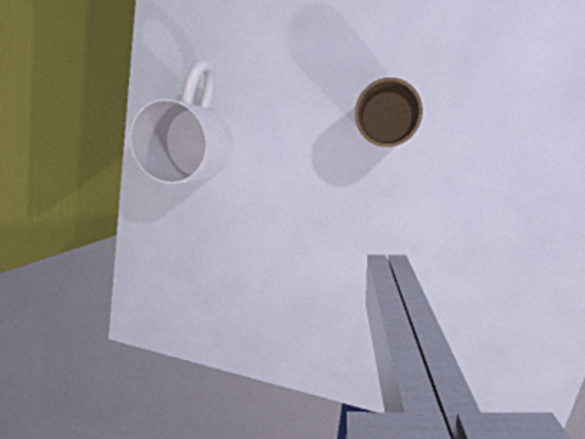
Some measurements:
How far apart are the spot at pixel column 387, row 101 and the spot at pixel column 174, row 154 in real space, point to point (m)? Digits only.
0.22
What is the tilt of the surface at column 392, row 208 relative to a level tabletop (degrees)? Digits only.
0
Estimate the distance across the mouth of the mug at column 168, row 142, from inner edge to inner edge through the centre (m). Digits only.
0.07
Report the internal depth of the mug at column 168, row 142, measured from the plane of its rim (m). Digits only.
0.06
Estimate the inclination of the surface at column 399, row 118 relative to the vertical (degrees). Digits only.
90
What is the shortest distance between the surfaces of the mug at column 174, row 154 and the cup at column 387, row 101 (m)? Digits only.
0.12
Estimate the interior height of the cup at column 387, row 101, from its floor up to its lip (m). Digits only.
0.05
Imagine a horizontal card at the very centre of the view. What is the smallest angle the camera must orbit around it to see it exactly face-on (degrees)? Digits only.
16
